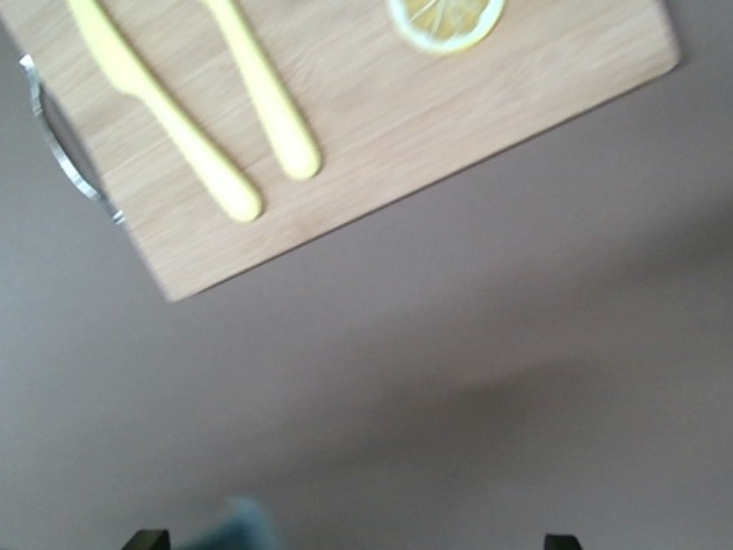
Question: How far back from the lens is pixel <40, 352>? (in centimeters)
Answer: 49.5 cm

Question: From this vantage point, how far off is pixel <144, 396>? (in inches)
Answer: 18.7 in

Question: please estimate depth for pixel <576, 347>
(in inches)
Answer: 14.3 in

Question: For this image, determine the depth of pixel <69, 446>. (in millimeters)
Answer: 518 mm

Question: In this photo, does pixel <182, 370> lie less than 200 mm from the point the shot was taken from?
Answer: no

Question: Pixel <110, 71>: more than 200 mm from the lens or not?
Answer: yes

